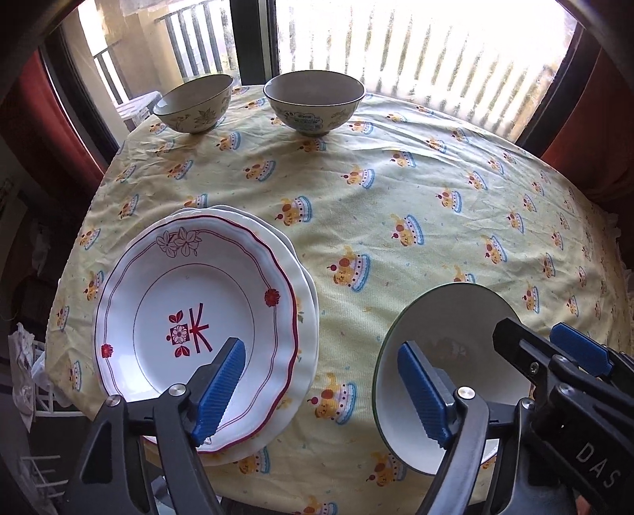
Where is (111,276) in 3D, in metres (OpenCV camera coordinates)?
(-0.182, 0.000, 0.156)

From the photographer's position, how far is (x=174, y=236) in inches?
6.84

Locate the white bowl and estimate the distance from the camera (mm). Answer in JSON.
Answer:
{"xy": [447, 356], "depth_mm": 145}

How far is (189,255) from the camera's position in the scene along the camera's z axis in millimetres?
182

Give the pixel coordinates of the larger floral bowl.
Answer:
[314,102]

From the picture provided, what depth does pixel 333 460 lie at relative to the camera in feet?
0.52

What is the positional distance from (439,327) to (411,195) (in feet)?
0.57

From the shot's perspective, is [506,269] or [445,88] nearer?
[506,269]

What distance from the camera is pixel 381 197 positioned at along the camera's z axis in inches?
9.92

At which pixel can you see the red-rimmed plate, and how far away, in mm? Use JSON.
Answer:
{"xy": [198, 321], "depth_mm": 172}

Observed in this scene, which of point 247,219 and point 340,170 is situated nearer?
point 247,219

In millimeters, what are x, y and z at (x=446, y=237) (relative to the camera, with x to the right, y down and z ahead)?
(138, -43, 237)

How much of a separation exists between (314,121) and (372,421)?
305 mm

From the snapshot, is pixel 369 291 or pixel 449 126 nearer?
pixel 369 291

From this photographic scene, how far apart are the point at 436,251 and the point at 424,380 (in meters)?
0.18

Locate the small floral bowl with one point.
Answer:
(194, 103)

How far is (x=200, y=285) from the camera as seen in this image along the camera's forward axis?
0.18 m

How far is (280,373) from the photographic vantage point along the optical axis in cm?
13.6

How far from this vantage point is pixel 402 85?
4.749 feet

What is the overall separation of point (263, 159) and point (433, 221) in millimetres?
213

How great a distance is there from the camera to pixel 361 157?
0.27 meters
